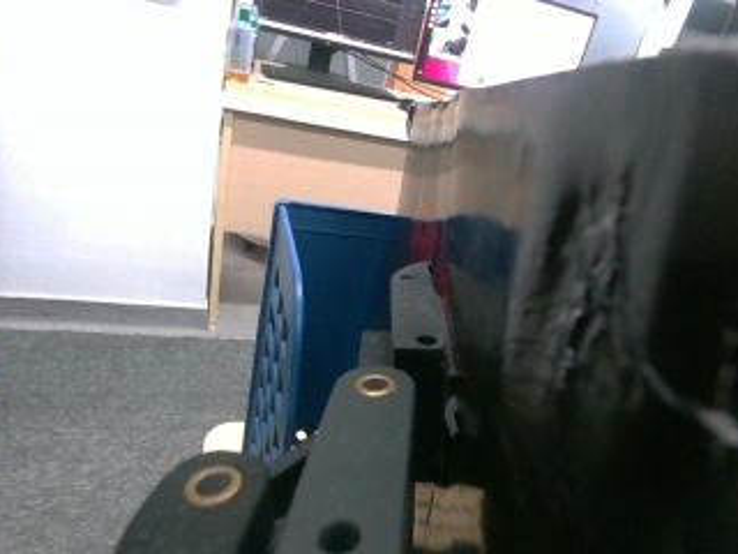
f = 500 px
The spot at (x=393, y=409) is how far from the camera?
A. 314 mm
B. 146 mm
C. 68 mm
C
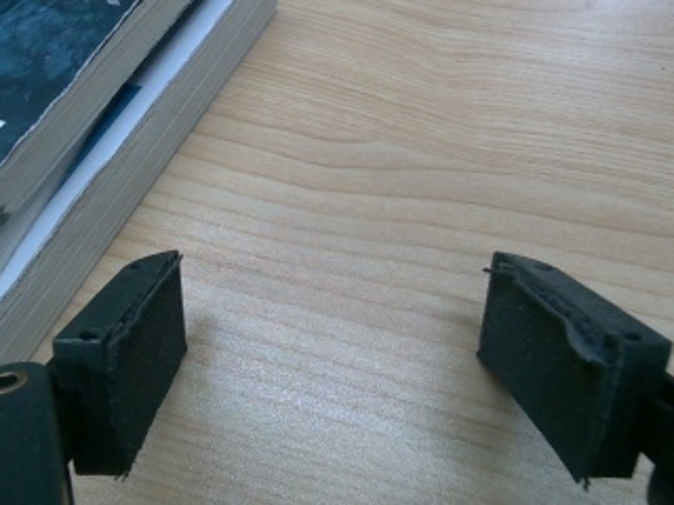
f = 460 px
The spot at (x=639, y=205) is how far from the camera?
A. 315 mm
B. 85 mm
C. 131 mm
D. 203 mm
C
